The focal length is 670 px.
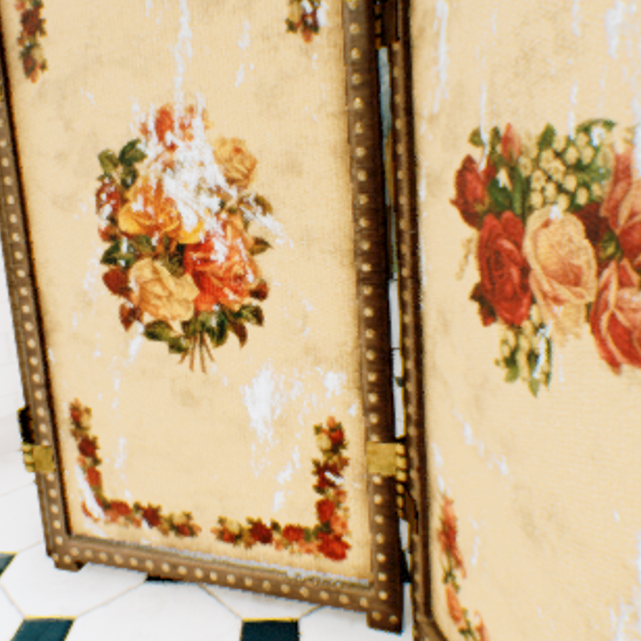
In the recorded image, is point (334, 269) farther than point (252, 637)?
No

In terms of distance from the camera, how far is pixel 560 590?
105 cm

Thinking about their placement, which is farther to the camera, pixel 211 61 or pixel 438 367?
pixel 211 61

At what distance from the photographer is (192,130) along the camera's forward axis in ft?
4.90

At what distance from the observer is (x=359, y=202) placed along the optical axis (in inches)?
56.3

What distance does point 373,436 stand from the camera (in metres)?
1.57

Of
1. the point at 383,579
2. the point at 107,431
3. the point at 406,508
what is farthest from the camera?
the point at 107,431

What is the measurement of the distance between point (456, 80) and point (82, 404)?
1.27 meters

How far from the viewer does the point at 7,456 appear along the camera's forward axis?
2652mm

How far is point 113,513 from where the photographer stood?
1.84 meters

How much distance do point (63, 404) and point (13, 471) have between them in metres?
0.95

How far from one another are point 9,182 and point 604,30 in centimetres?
141

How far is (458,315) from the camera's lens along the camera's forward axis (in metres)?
1.23

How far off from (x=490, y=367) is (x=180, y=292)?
0.79 m

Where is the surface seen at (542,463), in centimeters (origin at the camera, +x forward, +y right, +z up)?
(105, 31, -20)

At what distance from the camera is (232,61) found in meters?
1.43

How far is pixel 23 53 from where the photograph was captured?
154cm

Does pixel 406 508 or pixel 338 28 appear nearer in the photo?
pixel 338 28

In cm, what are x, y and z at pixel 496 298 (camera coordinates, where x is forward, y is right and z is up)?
(110, 27, 4)

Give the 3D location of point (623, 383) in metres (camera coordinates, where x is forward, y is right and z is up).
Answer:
(0.85, 0.35, -0.07)

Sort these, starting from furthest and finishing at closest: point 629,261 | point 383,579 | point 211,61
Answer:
1. point 383,579
2. point 211,61
3. point 629,261

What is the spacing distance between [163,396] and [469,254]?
904 mm

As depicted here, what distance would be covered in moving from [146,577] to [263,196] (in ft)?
3.74
